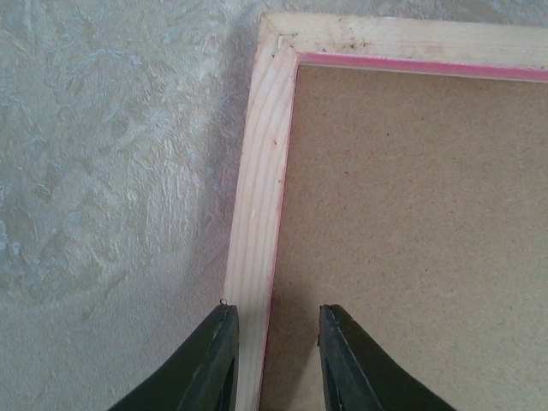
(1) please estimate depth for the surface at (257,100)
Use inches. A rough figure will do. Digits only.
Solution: 4
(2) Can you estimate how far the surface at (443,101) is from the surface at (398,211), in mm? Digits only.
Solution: 44
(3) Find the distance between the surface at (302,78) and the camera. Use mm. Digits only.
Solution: 124
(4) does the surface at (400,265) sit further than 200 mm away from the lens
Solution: No
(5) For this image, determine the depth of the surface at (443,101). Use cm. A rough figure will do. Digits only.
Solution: 12
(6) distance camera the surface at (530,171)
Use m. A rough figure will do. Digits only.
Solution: 0.12
